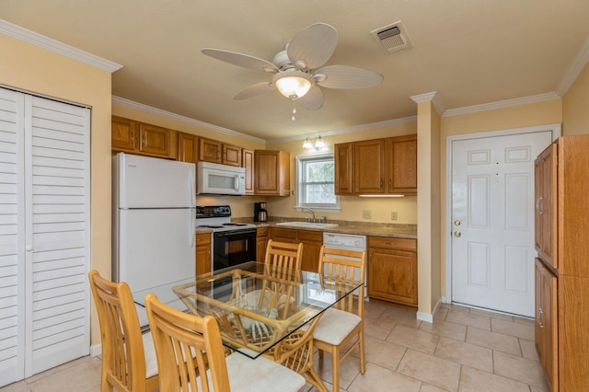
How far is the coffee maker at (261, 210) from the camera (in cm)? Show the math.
Opposite edges: (260, 201), (260, 222)
Real size ~ 36.6 cm
Apparent size = 222 - 201 = 21 px
Focal length ~ 280 px
Depth = focal length * real size / apparent size = 280 * 36.6 / 21 = 488.0 cm
